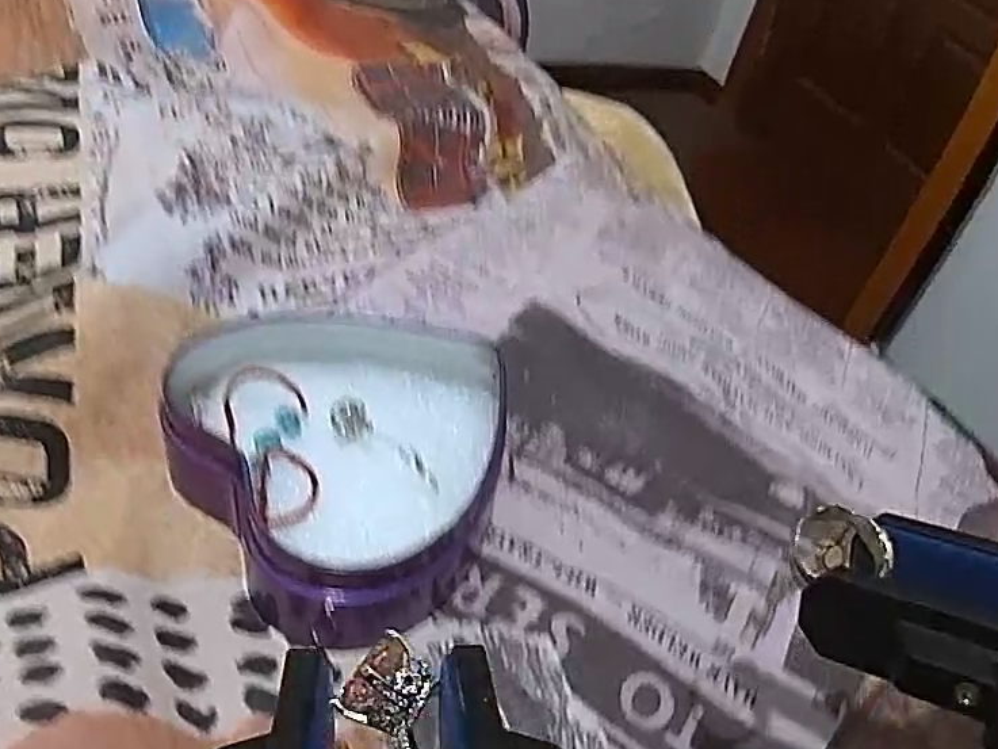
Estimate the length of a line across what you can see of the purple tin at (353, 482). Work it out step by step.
Actual span ≈ 9.2 cm
Opposite edges: (172, 482), (499, 482)
Span in pixels = 499 - 172 = 327 px
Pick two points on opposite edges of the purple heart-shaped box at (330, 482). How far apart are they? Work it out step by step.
Actual span ≈ 9.2 cm
Opposite edges: (172, 482), (499, 482)
Span in pixels = 499 - 172 = 327 px
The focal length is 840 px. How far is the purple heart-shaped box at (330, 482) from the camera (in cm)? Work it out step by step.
Distance from the camera = focal length × actual span / span in pixels = 840 × 9.2 / 327 = 23.6 cm
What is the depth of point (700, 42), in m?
1.98
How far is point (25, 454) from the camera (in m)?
0.22
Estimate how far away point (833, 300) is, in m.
1.53
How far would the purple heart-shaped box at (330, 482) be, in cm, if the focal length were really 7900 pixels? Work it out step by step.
Distance from the camera = focal length × actual span / span in pixels = 7900 × 9.2 / 327 = 222.3 cm
